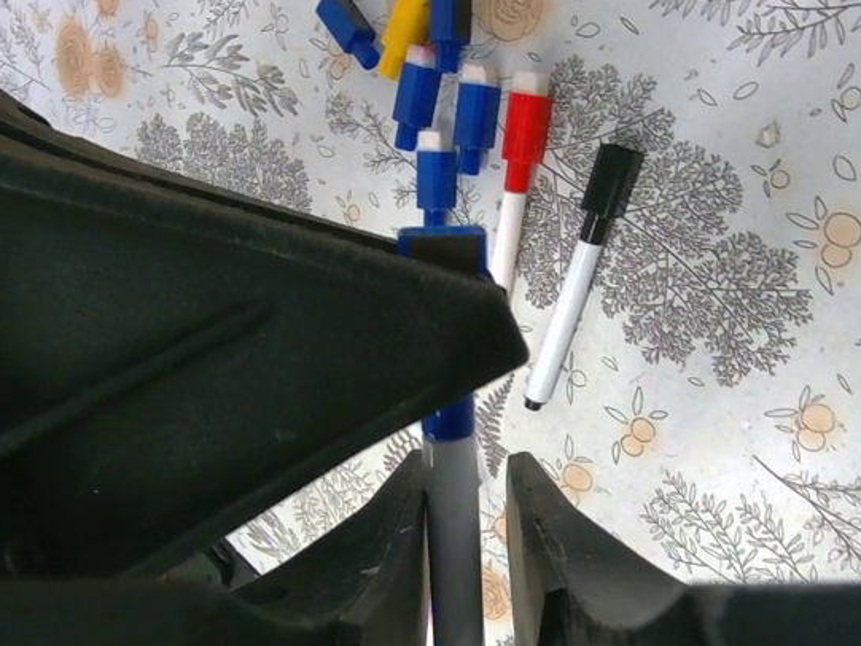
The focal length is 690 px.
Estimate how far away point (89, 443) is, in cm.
8.9
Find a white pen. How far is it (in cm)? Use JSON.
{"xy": [616, 167], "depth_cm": 23.2}
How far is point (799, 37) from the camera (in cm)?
20.2
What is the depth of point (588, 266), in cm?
24.9
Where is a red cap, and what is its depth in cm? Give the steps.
Pixel: (527, 104)
Endpoints: (518, 193), (534, 71)
Size in pixels = √((534 - 518)² + (193 - 71)²) = 123 px
Physical size ≈ 4.2 cm
Distance = focal length × physical size / size in pixels = 690 × 4.2 / 123 = 23.6 cm
